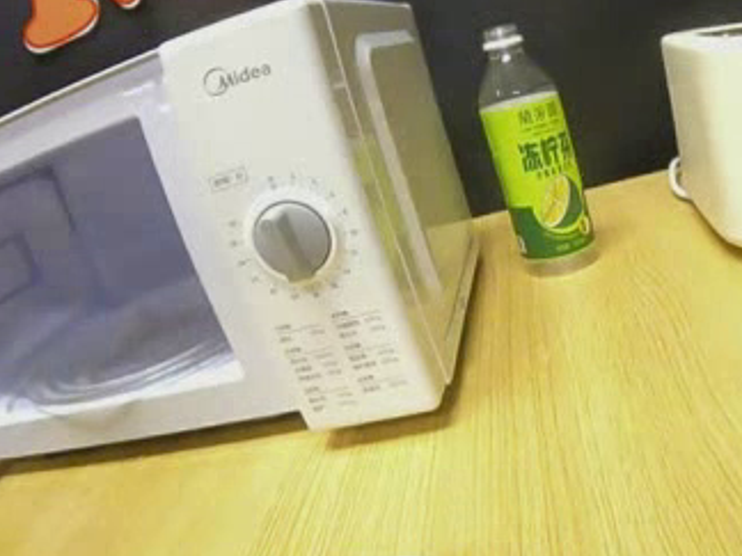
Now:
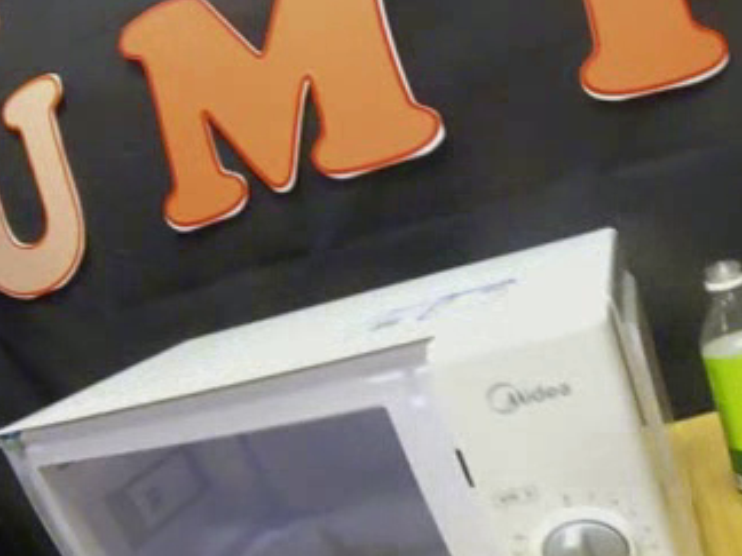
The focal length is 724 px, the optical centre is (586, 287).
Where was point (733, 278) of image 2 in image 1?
[509, 37]
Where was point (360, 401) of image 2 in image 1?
[117, 115]
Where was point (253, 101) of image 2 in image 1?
out of view
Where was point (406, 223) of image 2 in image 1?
hidden
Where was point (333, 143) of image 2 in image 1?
out of view
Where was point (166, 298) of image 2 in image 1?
hidden
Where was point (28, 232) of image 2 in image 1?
out of view
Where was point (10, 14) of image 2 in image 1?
out of view
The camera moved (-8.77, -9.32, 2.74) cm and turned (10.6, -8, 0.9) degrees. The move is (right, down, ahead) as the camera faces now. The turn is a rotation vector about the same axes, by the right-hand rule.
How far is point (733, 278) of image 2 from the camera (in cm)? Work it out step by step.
In image 1: (509, 37)
Lens distortion: too large to triangulate
Depth by eye ≈ 49.0 cm
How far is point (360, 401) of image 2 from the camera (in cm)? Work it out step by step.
In image 1: (117, 115)
Lens distortion: too large to triangulate
Depth by eye ≈ 31.2 cm
